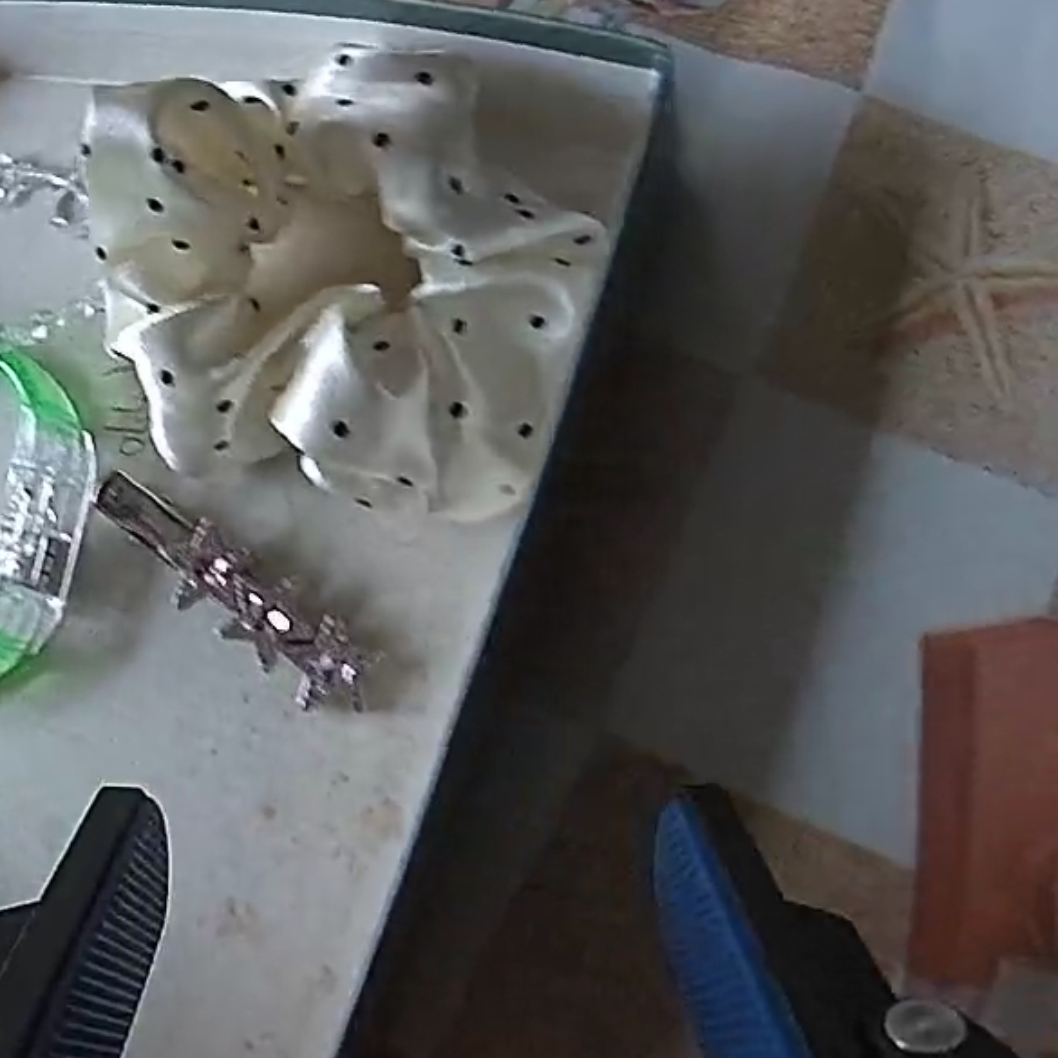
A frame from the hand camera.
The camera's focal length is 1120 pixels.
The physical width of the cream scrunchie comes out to nine centimetres.
